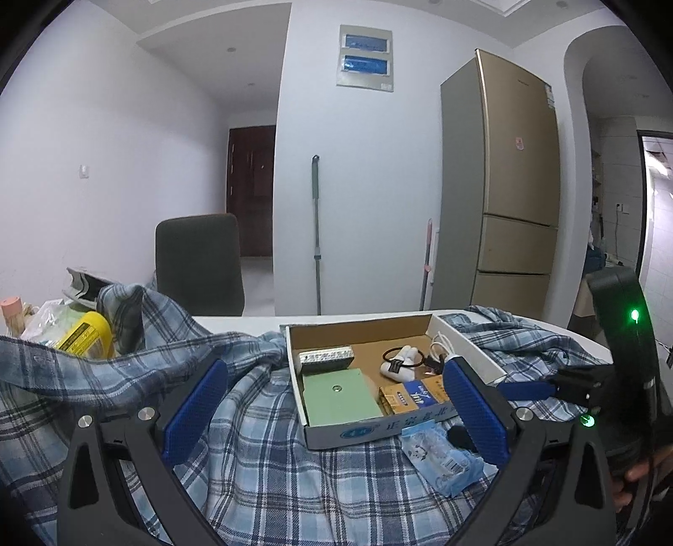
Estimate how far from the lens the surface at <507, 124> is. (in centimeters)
Roughly 78.5 cm
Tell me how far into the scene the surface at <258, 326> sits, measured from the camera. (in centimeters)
Roughly 43.9 cm
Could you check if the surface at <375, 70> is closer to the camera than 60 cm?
No
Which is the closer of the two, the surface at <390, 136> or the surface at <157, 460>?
The surface at <157, 460>
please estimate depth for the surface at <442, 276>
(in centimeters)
Roughly 139.8 cm
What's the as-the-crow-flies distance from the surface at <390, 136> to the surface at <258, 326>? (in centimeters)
Roughly 129.3 cm
